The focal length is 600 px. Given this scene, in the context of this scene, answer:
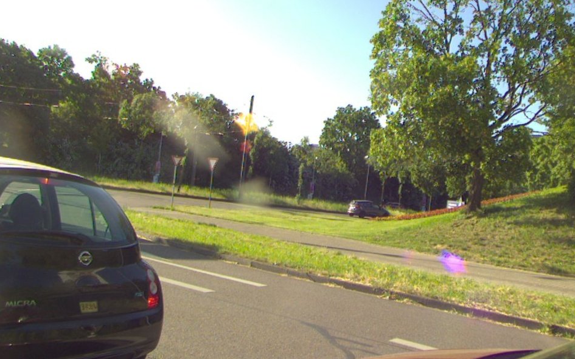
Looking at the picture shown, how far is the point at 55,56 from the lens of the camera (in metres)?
75.3

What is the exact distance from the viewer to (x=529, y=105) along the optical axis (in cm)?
2422

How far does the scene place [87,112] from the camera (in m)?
74.5

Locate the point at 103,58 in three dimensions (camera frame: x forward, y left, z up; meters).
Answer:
(77.70, 23.01, 14.66)

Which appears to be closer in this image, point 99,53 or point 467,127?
point 467,127

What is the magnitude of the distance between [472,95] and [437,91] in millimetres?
2815

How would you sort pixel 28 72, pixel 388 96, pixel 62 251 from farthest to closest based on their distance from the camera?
1. pixel 28 72
2. pixel 388 96
3. pixel 62 251

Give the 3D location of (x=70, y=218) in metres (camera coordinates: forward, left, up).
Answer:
(4.06, 1.43, -0.26)

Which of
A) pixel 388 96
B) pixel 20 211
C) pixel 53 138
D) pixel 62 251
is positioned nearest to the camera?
pixel 62 251

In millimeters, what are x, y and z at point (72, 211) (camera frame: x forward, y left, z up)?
(4095, 1428, -211)

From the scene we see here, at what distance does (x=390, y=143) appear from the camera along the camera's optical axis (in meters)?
21.8

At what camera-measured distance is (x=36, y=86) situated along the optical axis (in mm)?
66634

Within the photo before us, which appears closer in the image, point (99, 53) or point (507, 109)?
point (507, 109)

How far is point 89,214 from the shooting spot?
13.7 ft

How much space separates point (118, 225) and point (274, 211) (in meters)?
37.4

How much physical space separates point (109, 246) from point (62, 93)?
73.9m

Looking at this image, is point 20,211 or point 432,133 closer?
point 20,211

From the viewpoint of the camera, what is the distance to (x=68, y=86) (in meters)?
74.1

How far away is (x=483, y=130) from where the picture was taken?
63.0 ft

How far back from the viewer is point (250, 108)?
50.0 m

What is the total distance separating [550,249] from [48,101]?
6118 cm

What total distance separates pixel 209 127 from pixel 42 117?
102 feet

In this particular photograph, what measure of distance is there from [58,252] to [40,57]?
78.5m
